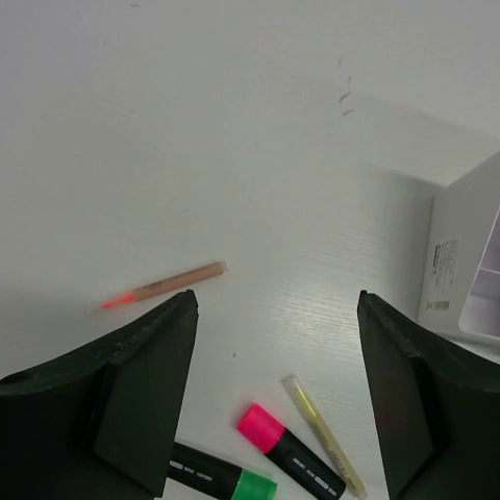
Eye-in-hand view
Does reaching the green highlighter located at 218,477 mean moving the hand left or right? left
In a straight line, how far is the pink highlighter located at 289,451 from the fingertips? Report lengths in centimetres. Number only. 23.2
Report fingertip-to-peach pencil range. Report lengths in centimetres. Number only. 21.9
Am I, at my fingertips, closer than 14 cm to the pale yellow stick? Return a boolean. False
